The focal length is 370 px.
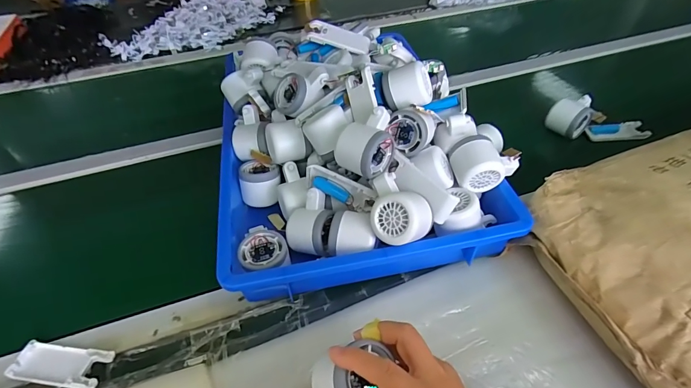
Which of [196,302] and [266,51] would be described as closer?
[196,302]

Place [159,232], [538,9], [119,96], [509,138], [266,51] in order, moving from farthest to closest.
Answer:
1. [509,138]
2. [538,9]
3. [119,96]
4. [159,232]
5. [266,51]

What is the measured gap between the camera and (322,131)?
47.0 centimetres

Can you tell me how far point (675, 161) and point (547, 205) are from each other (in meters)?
0.158

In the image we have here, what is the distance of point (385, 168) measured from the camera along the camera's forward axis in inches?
17.89

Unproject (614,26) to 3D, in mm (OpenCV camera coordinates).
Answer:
(988, -618, 1359)

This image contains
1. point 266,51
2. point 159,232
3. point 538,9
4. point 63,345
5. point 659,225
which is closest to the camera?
point 659,225

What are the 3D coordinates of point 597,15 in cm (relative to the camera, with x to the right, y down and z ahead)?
(93.7, -66.6, 137.6)

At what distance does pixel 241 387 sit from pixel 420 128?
1.155ft

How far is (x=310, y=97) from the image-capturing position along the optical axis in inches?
20.15

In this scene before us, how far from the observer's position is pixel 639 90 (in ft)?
4.436

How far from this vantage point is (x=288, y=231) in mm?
470

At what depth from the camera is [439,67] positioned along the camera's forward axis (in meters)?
0.538

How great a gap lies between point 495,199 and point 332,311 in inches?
10.03

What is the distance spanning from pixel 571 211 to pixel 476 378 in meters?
0.216

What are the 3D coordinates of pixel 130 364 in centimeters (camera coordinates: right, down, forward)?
(-23.8, 18.8, 40.9)

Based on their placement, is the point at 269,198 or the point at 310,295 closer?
the point at 310,295

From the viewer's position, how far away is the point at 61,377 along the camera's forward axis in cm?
38.4

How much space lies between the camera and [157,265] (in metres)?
0.764

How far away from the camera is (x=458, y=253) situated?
468mm

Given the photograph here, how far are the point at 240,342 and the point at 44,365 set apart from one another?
0.678ft

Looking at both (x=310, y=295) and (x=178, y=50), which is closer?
(x=310, y=295)

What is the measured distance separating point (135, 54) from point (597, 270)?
1.019 metres
